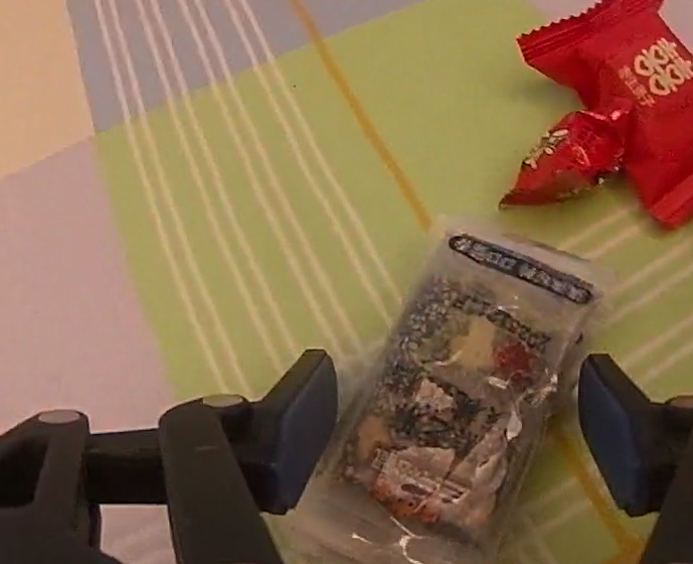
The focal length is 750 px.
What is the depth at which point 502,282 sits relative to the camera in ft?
0.541

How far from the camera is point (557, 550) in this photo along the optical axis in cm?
15.9

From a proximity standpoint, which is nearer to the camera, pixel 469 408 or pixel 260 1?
pixel 469 408

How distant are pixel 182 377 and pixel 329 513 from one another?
0.057 metres

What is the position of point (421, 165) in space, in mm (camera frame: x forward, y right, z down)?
(210, 21, -33)

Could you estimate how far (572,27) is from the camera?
20.2 centimetres

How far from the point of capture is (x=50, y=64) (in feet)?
0.783

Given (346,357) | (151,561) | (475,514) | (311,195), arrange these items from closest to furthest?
(475,514)
(151,561)
(346,357)
(311,195)

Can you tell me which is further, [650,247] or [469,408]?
[650,247]

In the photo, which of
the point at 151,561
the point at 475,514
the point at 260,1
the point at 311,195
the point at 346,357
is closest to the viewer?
the point at 475,514

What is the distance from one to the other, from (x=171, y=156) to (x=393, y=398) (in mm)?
108

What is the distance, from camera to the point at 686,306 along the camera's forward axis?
0.601 ft

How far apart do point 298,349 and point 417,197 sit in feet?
0.178

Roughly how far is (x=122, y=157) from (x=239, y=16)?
65 millimetres

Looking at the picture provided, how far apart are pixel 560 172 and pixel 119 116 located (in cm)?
13.6

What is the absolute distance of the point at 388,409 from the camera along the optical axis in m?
0.151

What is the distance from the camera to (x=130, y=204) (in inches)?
8.29

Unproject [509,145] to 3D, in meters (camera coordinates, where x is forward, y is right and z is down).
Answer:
(0.212, 0.047, -0.039)

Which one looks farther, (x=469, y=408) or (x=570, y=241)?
(x=570, y=241)

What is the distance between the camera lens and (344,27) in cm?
23.6

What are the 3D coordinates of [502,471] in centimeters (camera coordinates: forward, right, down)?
(14.3, 3.0, 3.8)

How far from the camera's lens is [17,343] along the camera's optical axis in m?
0.192

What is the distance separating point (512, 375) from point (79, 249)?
0.125 m
